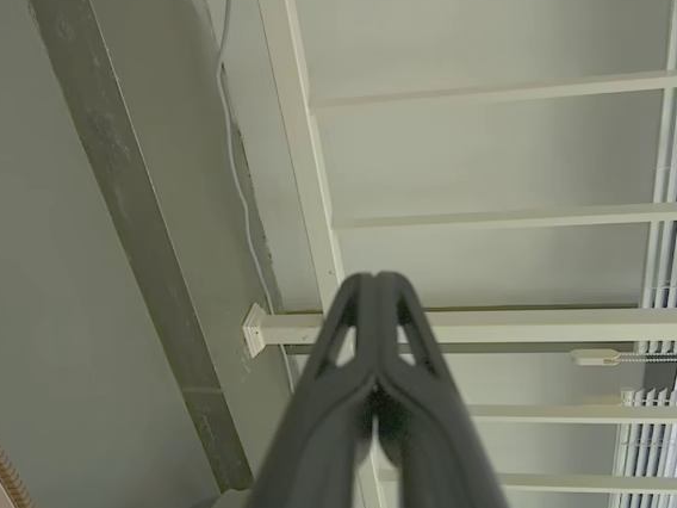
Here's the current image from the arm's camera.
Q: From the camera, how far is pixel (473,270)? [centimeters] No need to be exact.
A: approximately 112 centimeters
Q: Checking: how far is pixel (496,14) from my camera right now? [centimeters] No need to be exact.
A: approximately 92 centimeters
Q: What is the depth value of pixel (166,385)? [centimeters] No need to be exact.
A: approximately 88 centimeters
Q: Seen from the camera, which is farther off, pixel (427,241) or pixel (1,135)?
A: pixel (427,241)
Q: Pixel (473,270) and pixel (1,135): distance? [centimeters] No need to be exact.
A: approximately 81 centimeters
